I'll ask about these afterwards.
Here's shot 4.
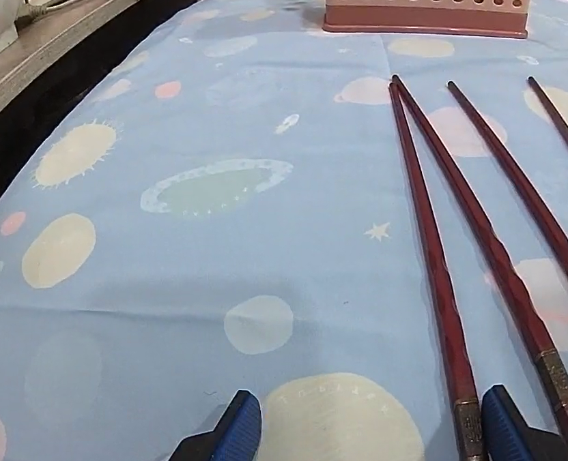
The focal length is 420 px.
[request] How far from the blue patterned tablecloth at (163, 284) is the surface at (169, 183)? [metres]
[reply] Straight line: 0.065 m.
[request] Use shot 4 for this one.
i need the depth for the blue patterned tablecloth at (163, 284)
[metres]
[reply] Depth: 0.164 m.
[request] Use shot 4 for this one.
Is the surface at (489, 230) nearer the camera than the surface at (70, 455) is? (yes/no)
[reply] no
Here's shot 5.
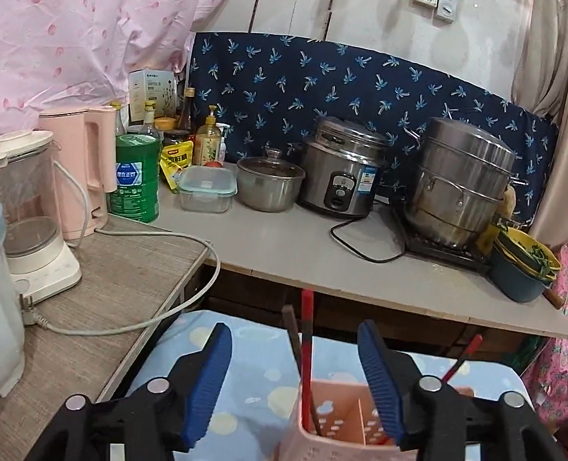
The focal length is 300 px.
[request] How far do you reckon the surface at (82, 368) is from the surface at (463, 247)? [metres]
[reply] It's about 0.882 m.
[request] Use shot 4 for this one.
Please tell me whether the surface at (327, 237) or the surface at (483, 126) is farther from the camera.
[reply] The farther one is the surface at (483, 126).
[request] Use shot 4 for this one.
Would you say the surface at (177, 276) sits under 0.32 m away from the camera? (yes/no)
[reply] yes
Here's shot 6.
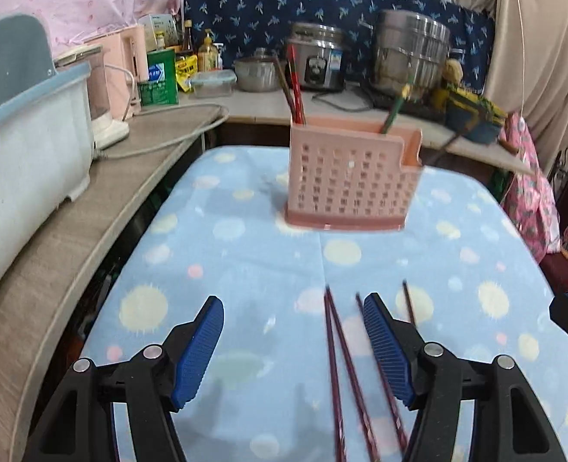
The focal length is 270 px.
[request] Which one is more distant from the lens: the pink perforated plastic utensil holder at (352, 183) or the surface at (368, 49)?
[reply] The surface at (368, 49) is deeper.
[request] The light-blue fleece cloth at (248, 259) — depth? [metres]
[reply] 0.331 m.
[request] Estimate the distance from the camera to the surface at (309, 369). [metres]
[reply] That's 0.230 m.
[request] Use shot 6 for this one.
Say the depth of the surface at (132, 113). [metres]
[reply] The camera is 0.566 m from the surface at (132, 113).
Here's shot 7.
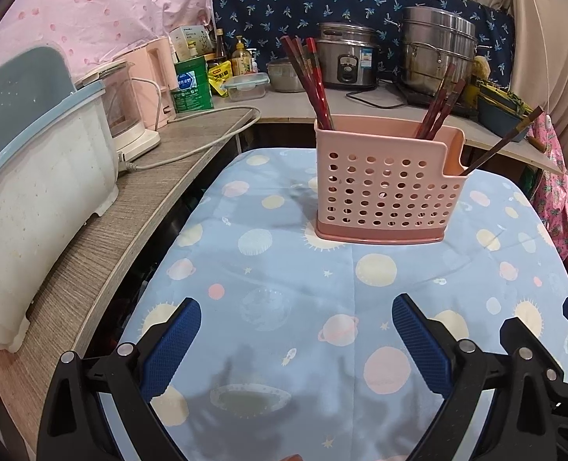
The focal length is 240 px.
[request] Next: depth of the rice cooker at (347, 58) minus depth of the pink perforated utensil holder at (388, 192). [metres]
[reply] Just about 0.396 m.
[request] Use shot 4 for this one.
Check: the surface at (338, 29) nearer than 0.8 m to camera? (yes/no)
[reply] yes
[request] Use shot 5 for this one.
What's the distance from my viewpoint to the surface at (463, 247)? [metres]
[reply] Close to 0.727 m.
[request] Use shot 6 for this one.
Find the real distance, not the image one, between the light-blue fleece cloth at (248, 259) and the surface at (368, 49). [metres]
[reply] Just about 1.126 m.
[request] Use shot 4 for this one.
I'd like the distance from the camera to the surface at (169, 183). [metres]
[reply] Its depth is about 0.210 m.
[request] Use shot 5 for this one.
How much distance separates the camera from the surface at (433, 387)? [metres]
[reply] Somewhere near 0.066 m.
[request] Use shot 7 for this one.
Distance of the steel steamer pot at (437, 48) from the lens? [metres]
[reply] That's 0.457 m.
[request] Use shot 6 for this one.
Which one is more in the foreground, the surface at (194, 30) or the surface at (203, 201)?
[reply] The surface at (203, 201) is closer.
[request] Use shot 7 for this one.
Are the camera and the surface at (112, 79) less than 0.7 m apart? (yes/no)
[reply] yes
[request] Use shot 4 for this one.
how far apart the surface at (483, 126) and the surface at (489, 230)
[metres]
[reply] My estimate is 0.080 m.
